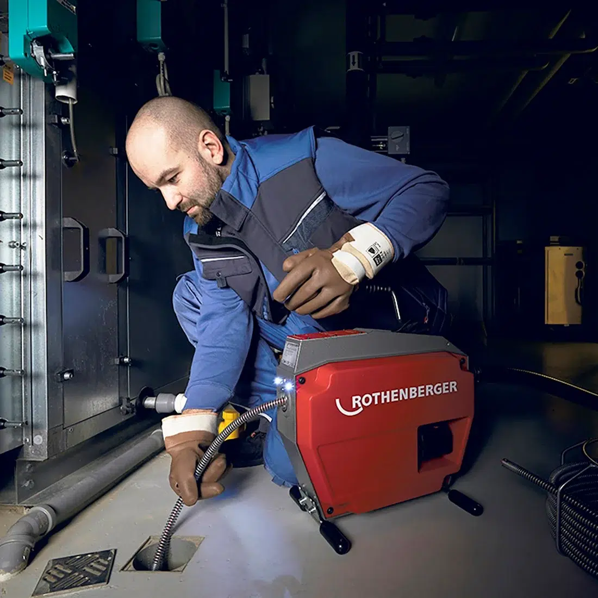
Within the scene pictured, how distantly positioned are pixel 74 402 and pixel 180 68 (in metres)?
1.46

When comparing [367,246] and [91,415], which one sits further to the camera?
[91,415]

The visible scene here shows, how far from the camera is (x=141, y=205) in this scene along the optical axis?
184 cm

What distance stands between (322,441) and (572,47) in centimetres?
339

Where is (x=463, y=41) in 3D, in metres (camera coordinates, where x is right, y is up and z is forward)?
(1.13, 1.76, 3.28)

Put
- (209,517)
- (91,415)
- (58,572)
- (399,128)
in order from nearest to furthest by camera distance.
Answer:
(58,572)
(209,517)
(91,415)
(399,128)

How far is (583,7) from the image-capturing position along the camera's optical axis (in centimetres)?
287

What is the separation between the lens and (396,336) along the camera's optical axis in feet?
3.64

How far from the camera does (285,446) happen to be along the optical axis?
3.63 feet

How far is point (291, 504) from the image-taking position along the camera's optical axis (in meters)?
1.27

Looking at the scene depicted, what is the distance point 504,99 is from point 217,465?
4683 millimetres

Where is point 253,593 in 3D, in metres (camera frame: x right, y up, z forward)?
(-0.08, -0.54, 0.89)

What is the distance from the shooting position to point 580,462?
1.20 meters

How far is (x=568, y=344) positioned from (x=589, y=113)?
2.23 metres

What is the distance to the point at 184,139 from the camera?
128cm

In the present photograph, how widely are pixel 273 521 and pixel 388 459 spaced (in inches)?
13.0

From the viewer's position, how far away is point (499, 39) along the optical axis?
3.36 metres

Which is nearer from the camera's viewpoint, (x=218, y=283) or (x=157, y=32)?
(x=218, y=283)

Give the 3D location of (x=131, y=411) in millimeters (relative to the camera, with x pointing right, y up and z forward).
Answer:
(-612, -409, 1749)

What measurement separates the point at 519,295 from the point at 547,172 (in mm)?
1489

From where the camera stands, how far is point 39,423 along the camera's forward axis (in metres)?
1.31

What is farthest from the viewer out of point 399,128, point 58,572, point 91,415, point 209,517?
point 399,128

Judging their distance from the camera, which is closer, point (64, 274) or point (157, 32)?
point (64, 274)
